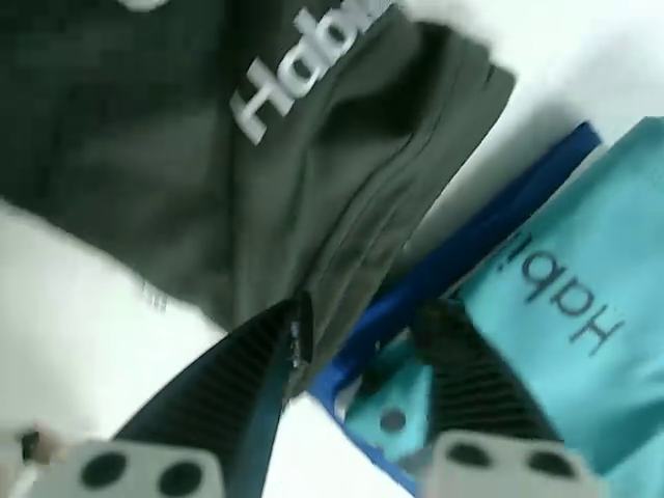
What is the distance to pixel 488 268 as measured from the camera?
0.597ft

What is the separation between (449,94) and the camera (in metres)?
0.184

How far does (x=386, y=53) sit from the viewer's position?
18.1 centimetres

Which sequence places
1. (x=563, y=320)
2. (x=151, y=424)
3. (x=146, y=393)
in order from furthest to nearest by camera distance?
(x=146, y=393) → (x=563, y=320) → (x=151, y=424)

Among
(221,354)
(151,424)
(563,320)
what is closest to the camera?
(151,424)

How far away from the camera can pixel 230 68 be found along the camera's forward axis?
7.07 inches

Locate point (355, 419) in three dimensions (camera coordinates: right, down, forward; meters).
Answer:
(0.005, 0.070, 0.193)

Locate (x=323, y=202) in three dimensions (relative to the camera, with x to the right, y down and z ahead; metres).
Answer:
(-0.008, -0.019, 0.193)

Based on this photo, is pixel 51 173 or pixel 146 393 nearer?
pixel 51 173

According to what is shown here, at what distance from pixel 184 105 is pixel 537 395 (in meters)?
0.182

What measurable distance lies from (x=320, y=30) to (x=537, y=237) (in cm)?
11.1

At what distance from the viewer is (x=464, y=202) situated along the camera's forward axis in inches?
8.24

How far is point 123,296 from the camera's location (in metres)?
0.215

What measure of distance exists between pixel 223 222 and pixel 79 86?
0.075m

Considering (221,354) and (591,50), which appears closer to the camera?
(221,354)

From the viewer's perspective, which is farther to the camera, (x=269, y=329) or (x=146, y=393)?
(x=146, y=393)

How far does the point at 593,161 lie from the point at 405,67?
0.262 feet

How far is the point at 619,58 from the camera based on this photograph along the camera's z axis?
0.191m

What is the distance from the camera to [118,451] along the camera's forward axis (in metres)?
0.073

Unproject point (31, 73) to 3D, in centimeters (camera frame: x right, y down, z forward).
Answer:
(-11.9, -6.7, 17.9)

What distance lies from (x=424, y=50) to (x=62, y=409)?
23.8 centimetres

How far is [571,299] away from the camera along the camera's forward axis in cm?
17.4
